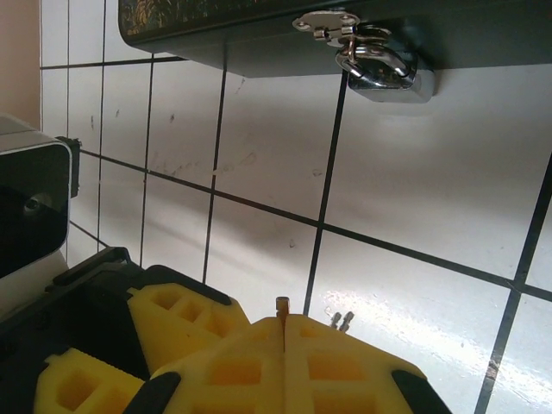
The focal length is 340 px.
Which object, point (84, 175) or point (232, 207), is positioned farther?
point (84, 175)

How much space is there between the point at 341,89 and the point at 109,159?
0.945 ft

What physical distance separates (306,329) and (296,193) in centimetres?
13.7

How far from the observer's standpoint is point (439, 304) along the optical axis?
16.3cm

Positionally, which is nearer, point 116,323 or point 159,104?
point 116,323

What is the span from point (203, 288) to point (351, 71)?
10.9 centimetres

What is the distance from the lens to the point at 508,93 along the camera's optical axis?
0.456ft

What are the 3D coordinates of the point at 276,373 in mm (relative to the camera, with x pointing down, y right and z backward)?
(30, 0, -63)

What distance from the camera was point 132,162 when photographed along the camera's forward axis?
34.0 cm

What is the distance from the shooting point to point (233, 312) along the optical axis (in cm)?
13.1

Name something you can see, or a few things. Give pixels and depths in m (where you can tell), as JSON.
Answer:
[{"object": "silver padlock", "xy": [385, 70], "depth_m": 0.137}, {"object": "black box", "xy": [260, 40], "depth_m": 0.136}, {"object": "key", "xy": [281, 304]}]

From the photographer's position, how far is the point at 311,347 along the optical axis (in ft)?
0.237

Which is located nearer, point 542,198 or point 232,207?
point 542,198

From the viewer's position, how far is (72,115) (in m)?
0.430

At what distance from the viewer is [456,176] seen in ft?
0.505

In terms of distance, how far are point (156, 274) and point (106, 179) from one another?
28.4cm

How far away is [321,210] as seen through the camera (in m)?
0.202

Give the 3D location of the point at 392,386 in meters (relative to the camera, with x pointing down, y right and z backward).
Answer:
(0.030, 0.020, -0.058)
